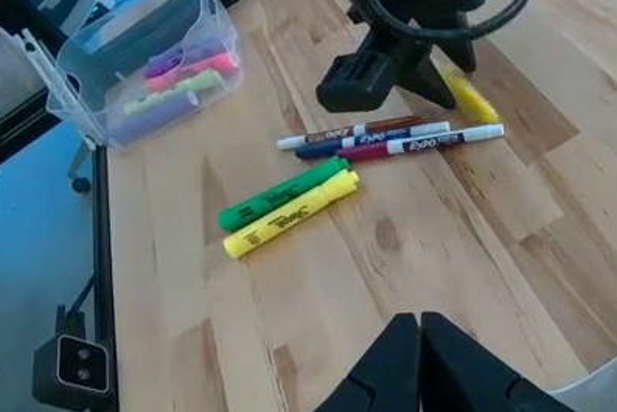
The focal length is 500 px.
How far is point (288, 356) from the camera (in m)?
0.354
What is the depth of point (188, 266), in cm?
43.9
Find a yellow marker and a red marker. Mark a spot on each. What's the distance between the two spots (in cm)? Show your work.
Yellow marker: pixel (339, 185), depth ≈ 39.6 cm
Red marker: pixel (487, 131), depth ≈ 37.3 cm
Difference across the image ≈ 11.7 cm
Depth difference = 39.6 - 37.3 = 2.3 cm
Straight-line distance = √(difference across the image² + depth difference²) = √(11.7² + 2.3²) = 11.9 cm
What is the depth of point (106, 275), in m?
0.478
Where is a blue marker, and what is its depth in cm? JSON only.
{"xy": [322, 150], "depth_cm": 43.0}
